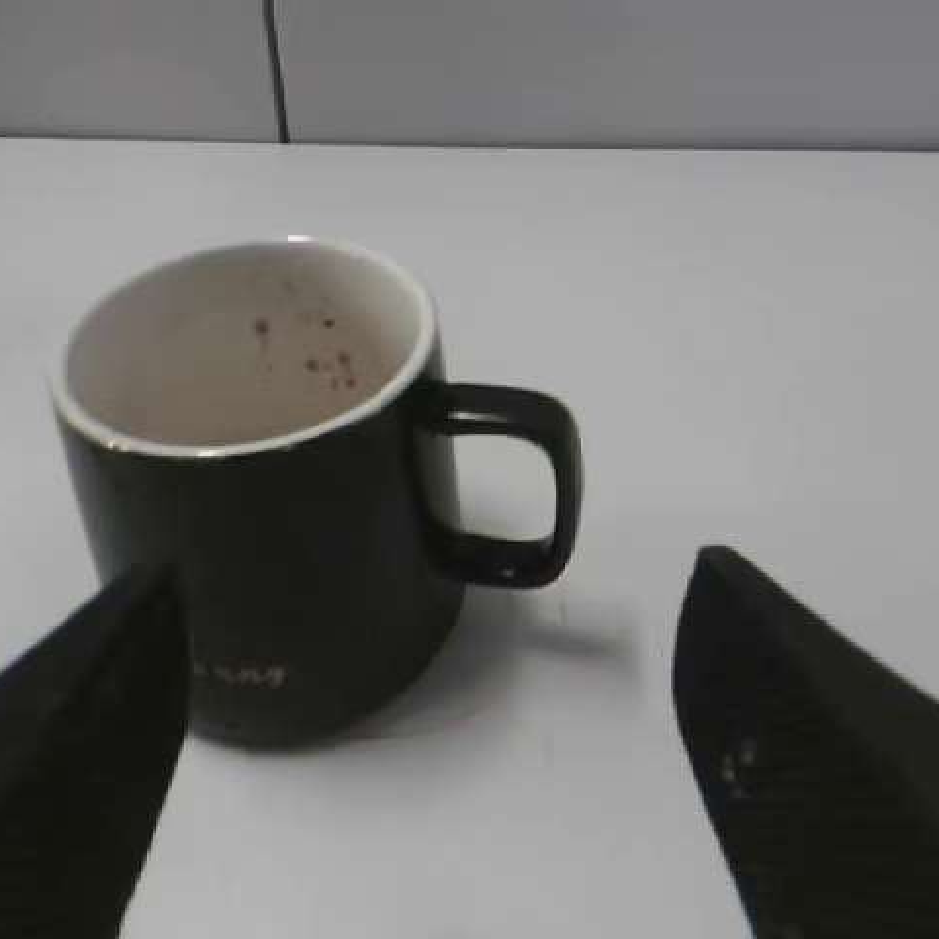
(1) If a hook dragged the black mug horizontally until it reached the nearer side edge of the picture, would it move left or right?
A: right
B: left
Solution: B
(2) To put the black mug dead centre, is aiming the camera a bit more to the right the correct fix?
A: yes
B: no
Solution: B
